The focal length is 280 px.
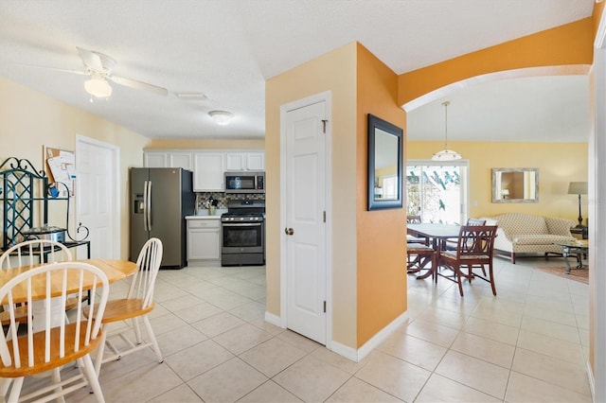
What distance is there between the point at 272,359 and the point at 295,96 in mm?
2179

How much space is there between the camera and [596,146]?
1.61 metres

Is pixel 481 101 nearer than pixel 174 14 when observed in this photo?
No

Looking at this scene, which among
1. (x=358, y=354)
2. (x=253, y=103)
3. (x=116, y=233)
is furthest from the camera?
(x=116, y=233)

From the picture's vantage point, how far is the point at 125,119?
13.8ft

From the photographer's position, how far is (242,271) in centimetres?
455

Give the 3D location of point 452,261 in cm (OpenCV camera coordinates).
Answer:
(190, 77, 360)

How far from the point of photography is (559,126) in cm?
477

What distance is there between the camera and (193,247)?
4.92 metres

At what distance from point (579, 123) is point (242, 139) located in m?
5.80

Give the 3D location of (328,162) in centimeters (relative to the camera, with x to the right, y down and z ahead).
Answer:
(20, -32, 227)

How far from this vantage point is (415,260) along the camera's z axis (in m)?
4.75

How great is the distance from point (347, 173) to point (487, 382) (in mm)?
1692

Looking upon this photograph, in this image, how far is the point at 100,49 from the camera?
222 centimetres

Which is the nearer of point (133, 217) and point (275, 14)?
point (275, 14)

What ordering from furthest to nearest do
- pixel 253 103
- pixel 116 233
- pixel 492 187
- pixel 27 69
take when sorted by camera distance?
pixel 492 187
pixel 116 233
pixel 253 103
pixel 27 69

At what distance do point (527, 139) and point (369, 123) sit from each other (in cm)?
541

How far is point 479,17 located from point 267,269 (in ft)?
8.50

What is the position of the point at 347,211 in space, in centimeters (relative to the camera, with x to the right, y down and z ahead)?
(35, 8, 217)

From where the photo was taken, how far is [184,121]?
4289mm

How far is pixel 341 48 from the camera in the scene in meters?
2.18

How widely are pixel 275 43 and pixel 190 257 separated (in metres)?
3.93

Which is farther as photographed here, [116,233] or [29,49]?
[116,233]
